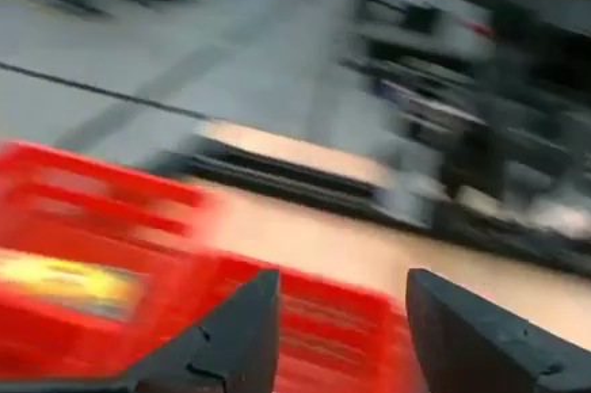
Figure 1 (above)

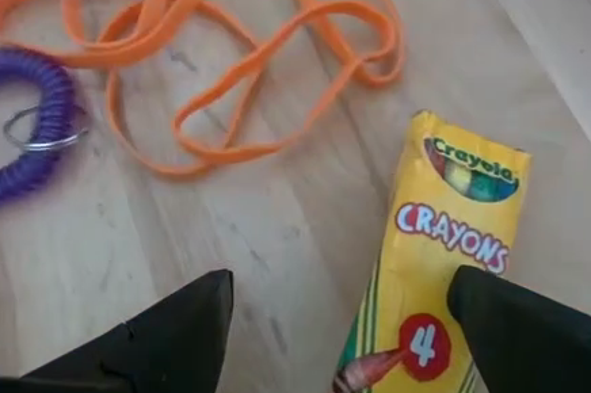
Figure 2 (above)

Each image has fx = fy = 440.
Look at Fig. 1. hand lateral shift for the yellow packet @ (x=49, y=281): Left 13.6 centimeters.
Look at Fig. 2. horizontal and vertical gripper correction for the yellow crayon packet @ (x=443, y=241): Right 2.2 centimeters and up 1.3 centimeters.
